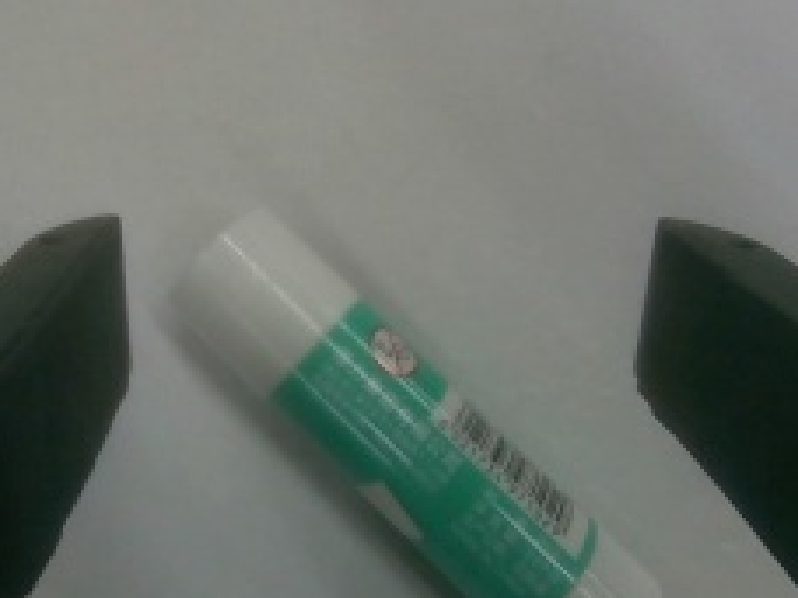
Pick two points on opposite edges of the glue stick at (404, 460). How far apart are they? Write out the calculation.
Physical size: about 2.4 cm
Opposite edges: (367, 499), (465, 399)
Size in the image = sqrt((465 - 367)^2 + (499 - 399)^2) = 140 px
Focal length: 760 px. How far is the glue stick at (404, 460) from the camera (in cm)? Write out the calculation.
Distance from the camera = focal length * physical size / size in the image = 760 * 2.4 / 140 = 13.0 cm
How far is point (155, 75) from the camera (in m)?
0.167
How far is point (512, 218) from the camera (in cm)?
16.5
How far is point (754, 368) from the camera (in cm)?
7.6
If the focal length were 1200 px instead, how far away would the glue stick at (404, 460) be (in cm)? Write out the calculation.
Distance from the camera = focal length * physical size / size in the image = 1200 * 2.4 / 140 = 20.6 cm
